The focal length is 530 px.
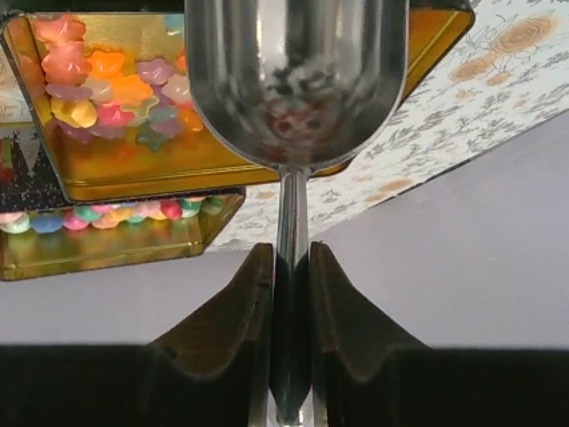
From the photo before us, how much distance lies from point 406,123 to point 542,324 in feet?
0.908

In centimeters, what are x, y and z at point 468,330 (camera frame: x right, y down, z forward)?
(21.3, 13.5, 61.2)

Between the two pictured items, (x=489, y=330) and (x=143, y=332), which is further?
(x=143, y=332)

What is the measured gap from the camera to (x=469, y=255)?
614 mm

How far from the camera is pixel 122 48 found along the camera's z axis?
25.2 cm

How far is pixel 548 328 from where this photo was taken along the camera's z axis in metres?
0.538

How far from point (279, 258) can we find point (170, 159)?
0.220 m

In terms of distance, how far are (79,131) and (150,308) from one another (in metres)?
0.447

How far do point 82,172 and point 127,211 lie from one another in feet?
0.457

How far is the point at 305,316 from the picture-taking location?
0.108m

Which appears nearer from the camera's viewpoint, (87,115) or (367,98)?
(367,98)

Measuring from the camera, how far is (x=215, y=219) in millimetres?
446

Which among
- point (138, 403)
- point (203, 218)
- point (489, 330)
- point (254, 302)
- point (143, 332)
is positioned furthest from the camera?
point (143, 332)

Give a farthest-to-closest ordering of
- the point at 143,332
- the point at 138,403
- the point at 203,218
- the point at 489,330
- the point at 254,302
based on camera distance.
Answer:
the point at 143,332 > the point at 489,330 > the point at 203,218 > the point at 254,302 > the point at 138,403

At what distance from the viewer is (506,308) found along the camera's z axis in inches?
22.62

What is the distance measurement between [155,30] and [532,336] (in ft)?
1.626

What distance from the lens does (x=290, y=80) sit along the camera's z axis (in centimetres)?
11.1

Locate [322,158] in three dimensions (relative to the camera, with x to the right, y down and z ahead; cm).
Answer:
(0.9, -1.3, 12.0)

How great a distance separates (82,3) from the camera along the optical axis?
15.0 centimetres

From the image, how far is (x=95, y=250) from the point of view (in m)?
0.460

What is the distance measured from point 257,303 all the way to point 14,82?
234 millimetres

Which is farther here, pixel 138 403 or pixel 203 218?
pixel 203 218

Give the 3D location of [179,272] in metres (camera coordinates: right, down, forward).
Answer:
(-0.146, 0.082, 0.742)
